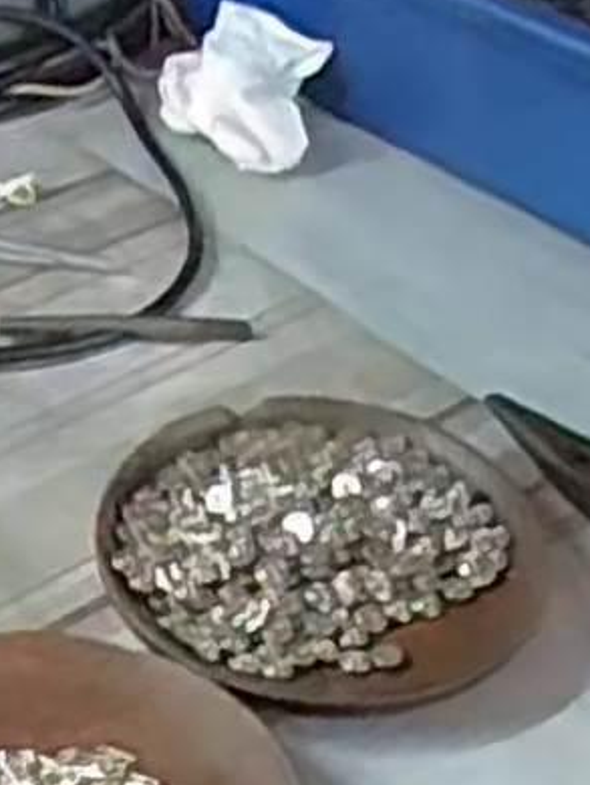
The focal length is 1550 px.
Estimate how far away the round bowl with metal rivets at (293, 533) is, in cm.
41.0
